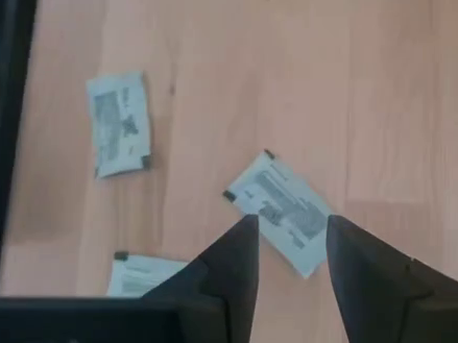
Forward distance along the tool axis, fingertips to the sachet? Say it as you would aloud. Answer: Six centimetres.
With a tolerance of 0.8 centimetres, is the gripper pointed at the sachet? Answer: No.
